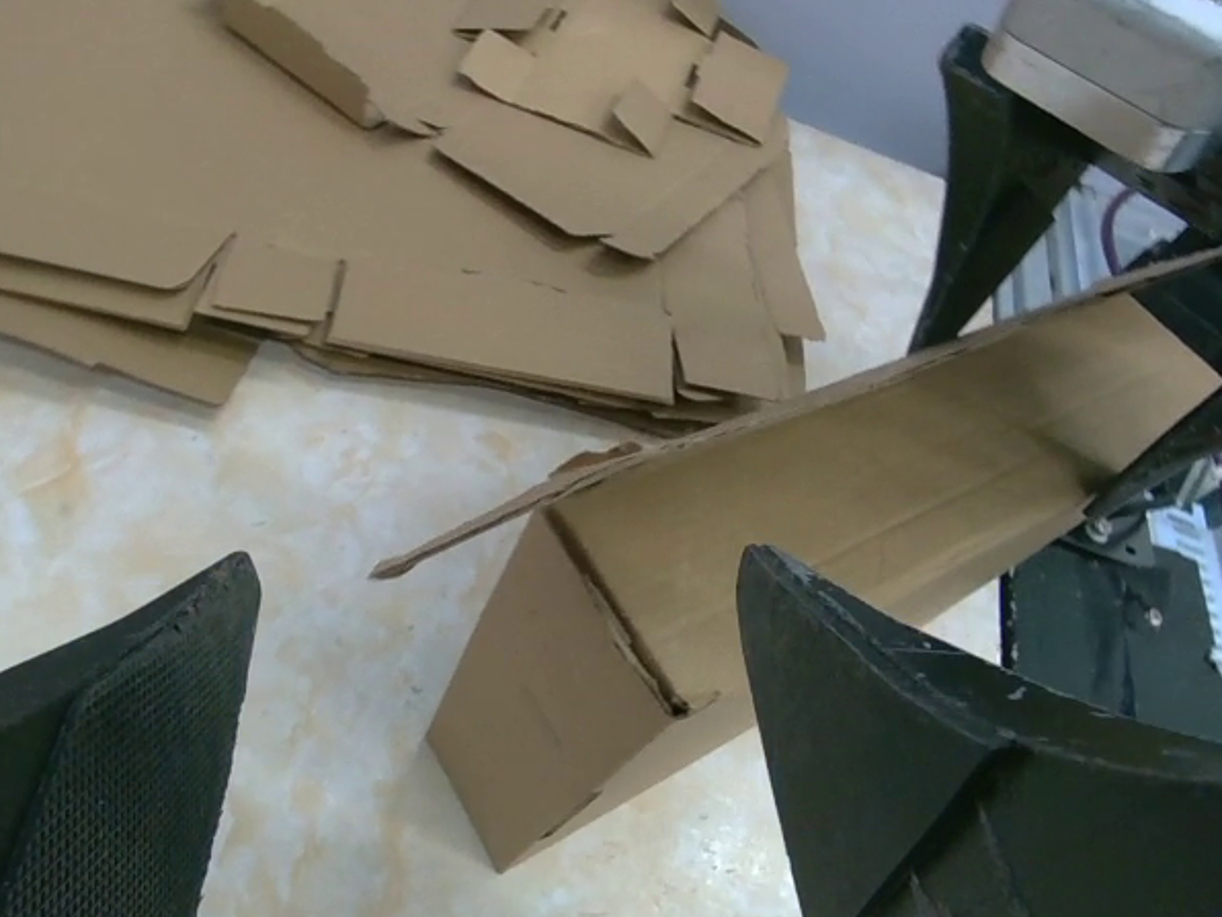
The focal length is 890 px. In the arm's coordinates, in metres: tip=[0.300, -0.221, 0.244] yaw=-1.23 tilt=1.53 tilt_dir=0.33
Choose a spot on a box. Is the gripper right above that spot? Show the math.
Box: pixel (913, 474)
Spot straight below the gripper: (414, 882)
Gap right in the image: about 0.124 m
Gap up in the image: about 0.072 m
Image right, in the arm's axes = (cos(yaw), sin(yaw)) = (cos(-1.23), sin(-1.23)) = (0.334, -0.942)
Image up, in the arm's axes = (-sin(yaw), cos(yaw)) = (0.942, 0.334)
Move = gap right * image right + gap up * image up = 0.124 * (0.334, -0.942) + 0.072 * (0.942, 0.334) = (0.109, -0.093) m
New position = tip + move = (0.300, -0.221) + (0.109, -0.093) = (0.409, -0.314) m
Distance to move = sqrt(0.109^2 + (-0.093)^2) = 0.143 m
Lined up (within 0.02 m)? 0.143 >= 0.02, so no
